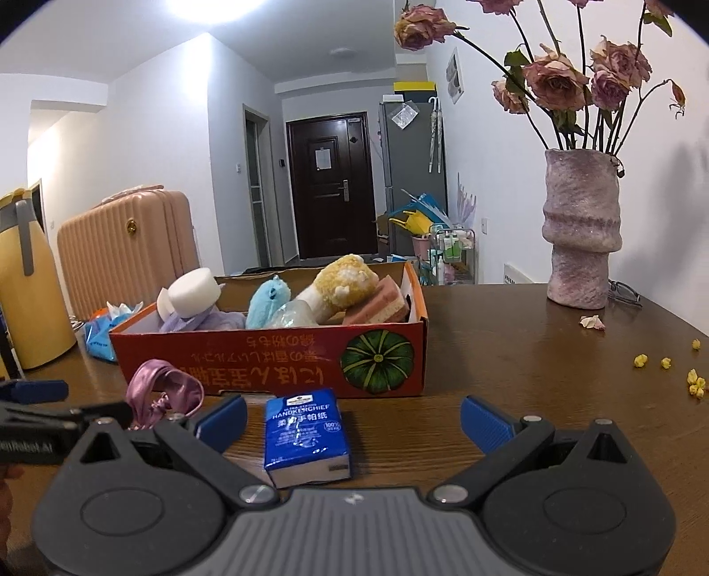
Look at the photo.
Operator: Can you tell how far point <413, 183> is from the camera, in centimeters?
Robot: 277.2 cm
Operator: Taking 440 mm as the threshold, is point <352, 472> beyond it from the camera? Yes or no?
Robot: no
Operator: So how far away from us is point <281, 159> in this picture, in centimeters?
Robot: 415.4 cm
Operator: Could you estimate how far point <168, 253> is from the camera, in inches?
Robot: 20.0 in
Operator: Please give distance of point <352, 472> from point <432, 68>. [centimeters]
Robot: 347.7 cm
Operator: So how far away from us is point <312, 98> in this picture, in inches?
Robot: 155.9 in
